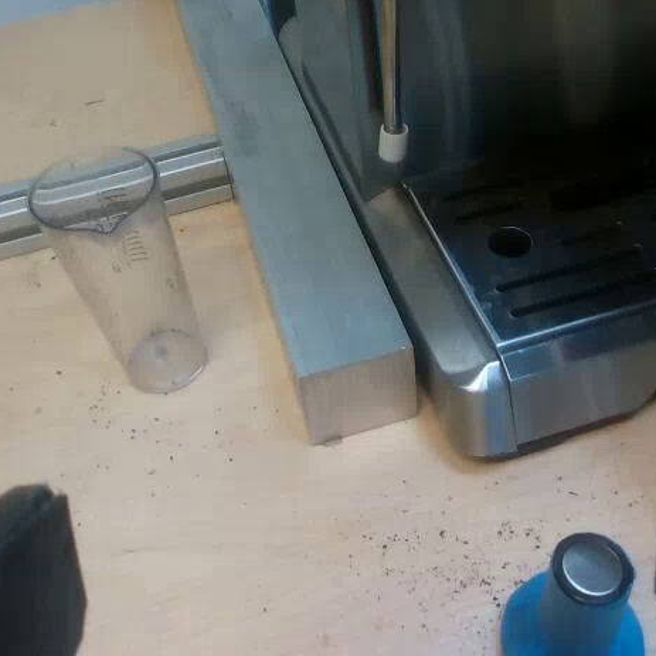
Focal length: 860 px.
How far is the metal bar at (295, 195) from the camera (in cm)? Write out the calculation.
Real size ~ 5.0 cm
Edge pixels: (244, 211), (339, 182)
Size in the image = sqrt((339 - 244)**2 + (211 - 182)**2) = 99 px
Depth = focal length * real size / size in the image = 860 * 5.0 / 99 = 43.4 cm
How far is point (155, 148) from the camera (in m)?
0.51
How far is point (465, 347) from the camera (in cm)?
35.2
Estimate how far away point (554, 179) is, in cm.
40.9
